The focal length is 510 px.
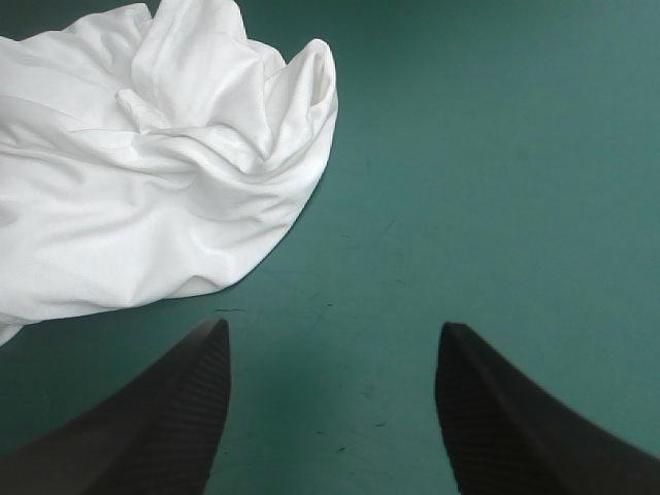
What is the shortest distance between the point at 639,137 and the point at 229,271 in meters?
0.367

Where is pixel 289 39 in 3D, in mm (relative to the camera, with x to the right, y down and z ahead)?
(-34, -159, 441)

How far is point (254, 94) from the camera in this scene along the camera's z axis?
16.39 inches

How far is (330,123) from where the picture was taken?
1.366ft

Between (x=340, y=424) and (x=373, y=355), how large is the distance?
54 millimetres

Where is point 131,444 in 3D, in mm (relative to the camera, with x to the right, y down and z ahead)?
(-27, 30, 70)

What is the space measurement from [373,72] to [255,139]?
0.122 metres

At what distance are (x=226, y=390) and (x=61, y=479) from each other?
5.9cm

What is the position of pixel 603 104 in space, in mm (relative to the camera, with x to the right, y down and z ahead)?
(241, -104, 451)

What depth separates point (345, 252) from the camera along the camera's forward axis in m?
0.400

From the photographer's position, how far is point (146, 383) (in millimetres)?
89

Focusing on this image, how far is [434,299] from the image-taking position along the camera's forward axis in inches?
15.59

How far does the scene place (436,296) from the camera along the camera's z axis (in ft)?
1.301

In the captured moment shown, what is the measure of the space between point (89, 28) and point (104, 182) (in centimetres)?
13.4

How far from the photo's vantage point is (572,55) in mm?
461

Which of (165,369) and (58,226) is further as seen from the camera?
(58,226)

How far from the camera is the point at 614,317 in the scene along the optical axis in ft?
1.325

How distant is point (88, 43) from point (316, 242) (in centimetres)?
24.7

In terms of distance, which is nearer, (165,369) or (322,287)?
(165,369)

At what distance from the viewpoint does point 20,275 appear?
0.362 metres

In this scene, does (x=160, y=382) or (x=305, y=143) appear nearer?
(x=160, y=382)
